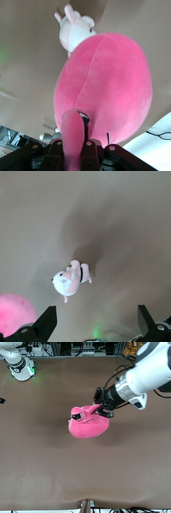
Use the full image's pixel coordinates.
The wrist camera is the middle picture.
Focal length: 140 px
> Check: the pale pink-and-white puppy seen at (70, 280) lies to the left of the end effector? Write 1 for yes and 0 for no.
1
> how far till the fingertips are even with the pale pink-and-white puppy seen at (70, 280)
Use meters. Number only.
0.387
